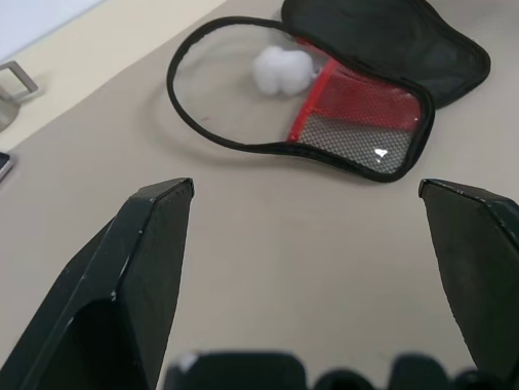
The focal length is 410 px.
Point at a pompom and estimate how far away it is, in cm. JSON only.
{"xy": [282, 71], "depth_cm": 40.0}
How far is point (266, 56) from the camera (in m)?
0.40
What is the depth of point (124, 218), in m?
0.07
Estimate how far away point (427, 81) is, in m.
0.40
